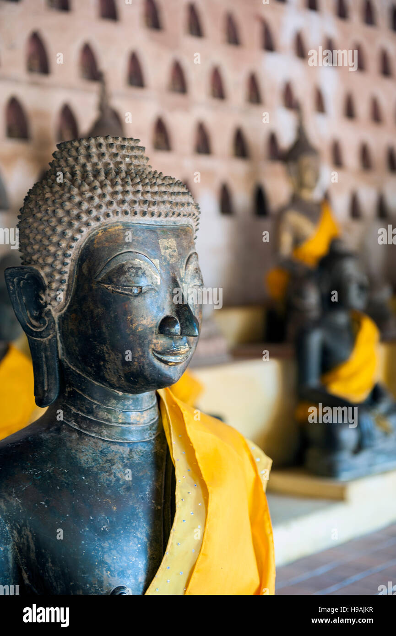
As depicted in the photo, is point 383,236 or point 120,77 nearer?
point 120,77

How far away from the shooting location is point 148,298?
1416 millimetres

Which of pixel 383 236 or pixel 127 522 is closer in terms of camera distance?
pixel 127 522

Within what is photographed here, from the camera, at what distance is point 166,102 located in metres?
6.21

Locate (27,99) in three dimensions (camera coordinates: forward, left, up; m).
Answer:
(5.33, 1.18, 1.52)

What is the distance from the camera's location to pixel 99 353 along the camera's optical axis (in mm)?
1434

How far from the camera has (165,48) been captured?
20.3ft

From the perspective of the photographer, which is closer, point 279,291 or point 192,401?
point 192,401

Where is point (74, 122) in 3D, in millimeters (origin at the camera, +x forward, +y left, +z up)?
(5609, 902, 1425)

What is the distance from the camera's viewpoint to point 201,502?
4.78ft

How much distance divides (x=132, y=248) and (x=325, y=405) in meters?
3.00

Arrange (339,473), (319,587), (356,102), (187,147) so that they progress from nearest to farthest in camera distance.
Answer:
(319,587) < (339,473) < (187,147) < (356,102)

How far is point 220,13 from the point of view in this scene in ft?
21.5

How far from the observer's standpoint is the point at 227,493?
1485 mm

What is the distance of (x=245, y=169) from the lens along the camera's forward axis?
22.2 ft

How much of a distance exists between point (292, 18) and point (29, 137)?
3.06 m

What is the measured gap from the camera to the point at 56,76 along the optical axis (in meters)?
5.50

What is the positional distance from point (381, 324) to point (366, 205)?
2299 millimetres

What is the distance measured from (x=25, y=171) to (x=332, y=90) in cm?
357

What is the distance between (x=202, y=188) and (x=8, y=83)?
184cm

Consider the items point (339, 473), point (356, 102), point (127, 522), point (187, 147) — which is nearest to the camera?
point (127, 522)

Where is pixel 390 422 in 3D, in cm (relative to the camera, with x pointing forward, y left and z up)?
(438, -110, -60)

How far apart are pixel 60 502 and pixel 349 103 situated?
7.04m
